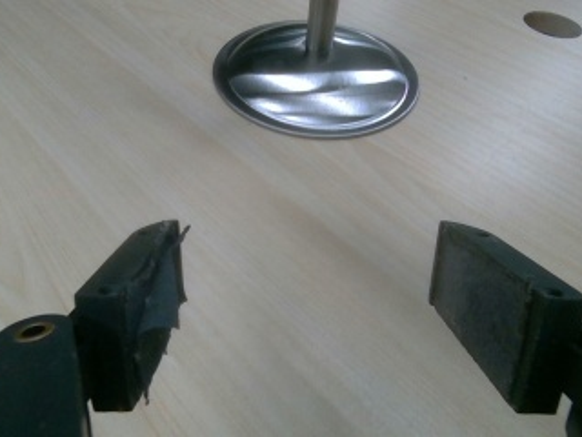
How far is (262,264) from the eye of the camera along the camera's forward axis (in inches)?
7.46

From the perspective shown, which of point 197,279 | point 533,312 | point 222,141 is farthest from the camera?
point 222,141

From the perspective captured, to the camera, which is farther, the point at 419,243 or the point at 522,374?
the point at 419,243

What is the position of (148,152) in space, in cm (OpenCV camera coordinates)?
(-8.5, -3.9, 23.0)

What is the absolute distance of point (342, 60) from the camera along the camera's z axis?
284 millimetres

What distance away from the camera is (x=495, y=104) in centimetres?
28.1

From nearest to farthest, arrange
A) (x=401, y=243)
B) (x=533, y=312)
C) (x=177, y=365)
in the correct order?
(x=533, y=312)
(x=177, y=365)
(x=401, y=243)

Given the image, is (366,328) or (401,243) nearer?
(366,328)

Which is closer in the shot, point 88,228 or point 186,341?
point 186,341

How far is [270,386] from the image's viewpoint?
0.156m

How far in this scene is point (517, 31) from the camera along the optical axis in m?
0.347

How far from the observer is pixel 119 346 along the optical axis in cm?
6.5

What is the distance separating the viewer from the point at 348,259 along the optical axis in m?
0.195

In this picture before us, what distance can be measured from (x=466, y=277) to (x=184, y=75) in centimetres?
25.1

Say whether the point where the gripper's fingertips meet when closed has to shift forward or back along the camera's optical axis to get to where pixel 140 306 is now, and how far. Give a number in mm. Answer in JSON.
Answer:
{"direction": "back", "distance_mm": 42}

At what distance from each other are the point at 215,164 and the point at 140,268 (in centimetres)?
16.0

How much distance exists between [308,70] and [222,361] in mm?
203

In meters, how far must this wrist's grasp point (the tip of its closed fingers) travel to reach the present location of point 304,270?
0.079

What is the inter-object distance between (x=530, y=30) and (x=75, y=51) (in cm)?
37.6

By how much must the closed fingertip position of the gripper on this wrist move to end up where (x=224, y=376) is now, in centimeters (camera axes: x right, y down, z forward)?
(-3.0, 5.7, 4.4)

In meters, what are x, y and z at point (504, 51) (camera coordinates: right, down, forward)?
(0.172, -0.134, 0.326)

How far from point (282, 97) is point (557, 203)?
173 millimetres

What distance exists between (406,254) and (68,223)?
17.2cm

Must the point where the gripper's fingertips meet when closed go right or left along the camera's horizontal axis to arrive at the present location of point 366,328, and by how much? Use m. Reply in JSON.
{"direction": "right", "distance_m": 0.030}

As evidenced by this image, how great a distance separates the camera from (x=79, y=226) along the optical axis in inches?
7.65

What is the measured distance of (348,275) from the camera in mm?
189

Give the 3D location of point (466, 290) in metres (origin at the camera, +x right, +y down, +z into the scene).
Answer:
(0.038, 0.016, 0.088)
